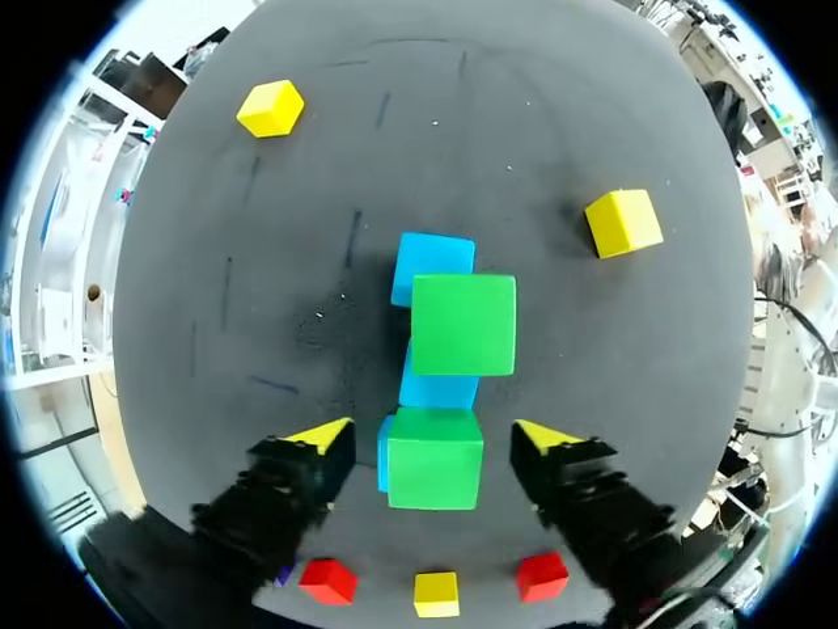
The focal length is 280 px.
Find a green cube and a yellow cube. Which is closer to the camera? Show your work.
Green cube: pixel (464, 313), depth ~ 7.7 cm
Yellow cube: pixel (621, 216), depth ~ 10.4 cm
Compare the depths: 7.7 < 10.4
Closer to the camera: green cube
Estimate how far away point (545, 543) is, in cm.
13.9
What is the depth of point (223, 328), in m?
0.138
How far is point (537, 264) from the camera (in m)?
0.135
